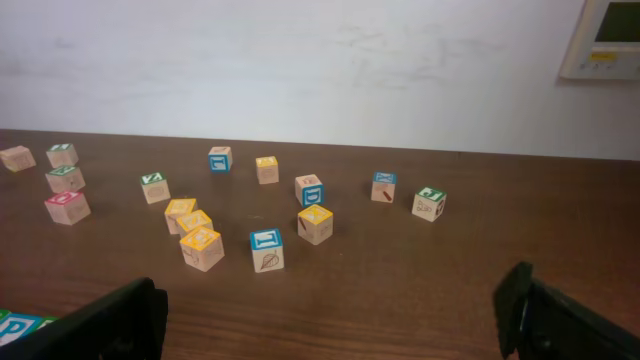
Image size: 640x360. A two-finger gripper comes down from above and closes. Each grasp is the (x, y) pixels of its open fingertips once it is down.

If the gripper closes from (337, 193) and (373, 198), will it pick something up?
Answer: No

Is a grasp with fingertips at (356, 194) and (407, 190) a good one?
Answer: Yes

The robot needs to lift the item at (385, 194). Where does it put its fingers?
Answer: [[364, 191], [401, 194]]

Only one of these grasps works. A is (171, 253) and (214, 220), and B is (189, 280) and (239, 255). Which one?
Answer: A

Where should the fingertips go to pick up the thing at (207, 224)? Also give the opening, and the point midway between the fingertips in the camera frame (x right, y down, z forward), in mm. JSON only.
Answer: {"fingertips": [[172, 245], [219, 228]], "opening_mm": 54, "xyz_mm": [-139, 66, 372]}

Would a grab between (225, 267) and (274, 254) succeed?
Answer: No

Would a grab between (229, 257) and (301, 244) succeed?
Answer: Yes

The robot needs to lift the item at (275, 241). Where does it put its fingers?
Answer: [[242, 260], [291, 251]]

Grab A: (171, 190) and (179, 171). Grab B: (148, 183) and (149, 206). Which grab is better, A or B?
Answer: B

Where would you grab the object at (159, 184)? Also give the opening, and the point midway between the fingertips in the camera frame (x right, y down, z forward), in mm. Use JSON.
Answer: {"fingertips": [[126, 201], [182, 183]], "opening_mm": 76, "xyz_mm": [-229, 19, 458]}

